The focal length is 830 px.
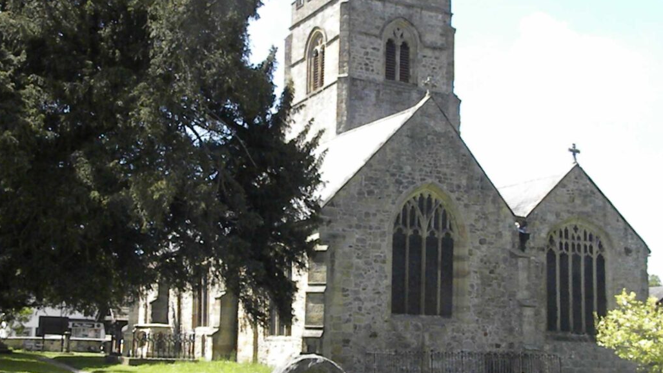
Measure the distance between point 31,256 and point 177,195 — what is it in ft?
9.23

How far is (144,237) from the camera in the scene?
49.8 feet

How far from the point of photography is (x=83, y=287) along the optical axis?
14.4 metres

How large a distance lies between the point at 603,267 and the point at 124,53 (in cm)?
2065

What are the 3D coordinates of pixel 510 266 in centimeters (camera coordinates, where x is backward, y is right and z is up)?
(-2756, 593, -264)

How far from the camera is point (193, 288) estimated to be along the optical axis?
1650 centimetres

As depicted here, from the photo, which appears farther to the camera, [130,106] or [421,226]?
[421,226]

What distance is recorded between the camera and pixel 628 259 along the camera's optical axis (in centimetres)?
3044

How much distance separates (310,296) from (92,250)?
9.56m

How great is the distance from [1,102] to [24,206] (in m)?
1.87

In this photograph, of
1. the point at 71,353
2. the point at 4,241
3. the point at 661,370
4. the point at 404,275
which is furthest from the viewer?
the point at 71,353

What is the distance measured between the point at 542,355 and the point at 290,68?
22.9 metres

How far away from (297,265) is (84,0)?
7.06 m

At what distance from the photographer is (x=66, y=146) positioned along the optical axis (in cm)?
1513

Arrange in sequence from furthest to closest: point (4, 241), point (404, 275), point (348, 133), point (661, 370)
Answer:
point (348, 133) > point (404, 275) > point (661, 370) > point (4, 241)

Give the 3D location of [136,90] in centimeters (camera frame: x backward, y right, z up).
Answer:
(-1438, -341, 168)

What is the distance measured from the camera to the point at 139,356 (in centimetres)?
3351

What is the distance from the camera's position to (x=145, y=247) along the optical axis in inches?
599

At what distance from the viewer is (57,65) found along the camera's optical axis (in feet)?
48.8

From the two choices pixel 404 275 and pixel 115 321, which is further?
pixel 115 321

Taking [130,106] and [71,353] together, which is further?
[71,353]

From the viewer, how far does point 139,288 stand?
1591 cm

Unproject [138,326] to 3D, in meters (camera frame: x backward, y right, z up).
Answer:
(-35.91, -8.46, -6.13)
